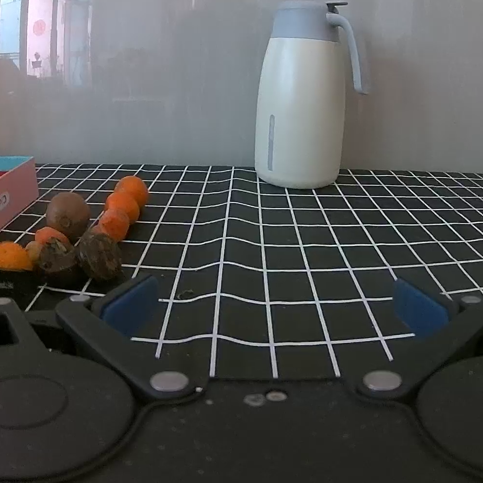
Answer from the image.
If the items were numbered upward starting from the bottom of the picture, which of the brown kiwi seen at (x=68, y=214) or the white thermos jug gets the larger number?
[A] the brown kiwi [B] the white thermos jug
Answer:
[B]
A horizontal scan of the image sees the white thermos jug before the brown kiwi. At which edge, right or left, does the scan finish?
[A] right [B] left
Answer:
[B]
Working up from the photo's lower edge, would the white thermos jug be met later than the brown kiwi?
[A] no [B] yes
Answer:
[B]
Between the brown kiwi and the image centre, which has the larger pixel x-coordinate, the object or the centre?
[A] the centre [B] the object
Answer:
[A]
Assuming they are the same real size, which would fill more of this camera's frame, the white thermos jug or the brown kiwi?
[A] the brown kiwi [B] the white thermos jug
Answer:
[A]
